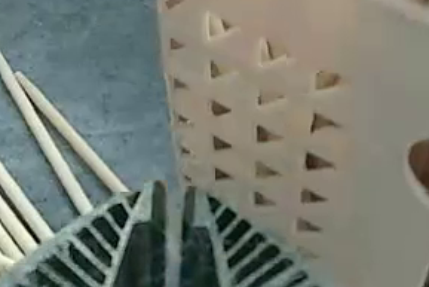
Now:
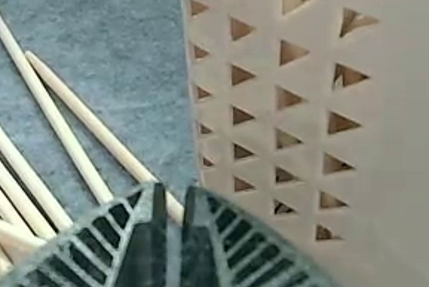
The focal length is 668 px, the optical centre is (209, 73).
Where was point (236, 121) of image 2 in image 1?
[218, 177]
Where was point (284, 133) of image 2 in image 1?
[261, 195]
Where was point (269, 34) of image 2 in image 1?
[246, 117]
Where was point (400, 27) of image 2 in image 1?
[364, 135]
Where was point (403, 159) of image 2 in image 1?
[367, 234]
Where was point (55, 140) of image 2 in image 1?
[47, 165]
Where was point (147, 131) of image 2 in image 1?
[136, 155]
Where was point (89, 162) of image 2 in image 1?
[80, 188]
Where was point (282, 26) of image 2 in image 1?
[258, 113]
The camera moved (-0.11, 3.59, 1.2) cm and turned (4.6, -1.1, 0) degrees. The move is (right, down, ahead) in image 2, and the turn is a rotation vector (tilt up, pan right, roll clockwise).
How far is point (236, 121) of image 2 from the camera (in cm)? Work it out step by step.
Match in image 1: (218, 177)
Lens distortion: small
Without the rotation = (218, 177) rotated by (-4.6, 1.1, 0) degrees = (231, 233)
Parallax in y = 233 − 121 = 112 px
Pixels from centre = 233 − 73 = 160 px
Depth = (focal length × move down − pixels from centre × move ahead) ÷ parallax = (668 × 3.59 − 160 × 1.2) ÷ 112 = (2398.12 − 192) ÷ 112 = 2206.12 ÷ 112 = 19.7 cm
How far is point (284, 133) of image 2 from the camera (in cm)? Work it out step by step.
Match in image 1: (261, 195)
Lens distortion: small
Without the rotation = (261, 195) rotated by (-4.6, 1.1, 0) degrees = (275, 252)
Parallax in y = 252 − 133 = 119 px
Pixels from centre = 252 − 73 = 179 px
Depth = (focal length × move down − pixels from centre × move ahead) ÷ parallax = (668 × 3.59 − 179 × 1.2) ÷ 119 = (2398.12 − 214.8) ÷ 119 = 2183.32 ÷ 119 = 18.3 cm
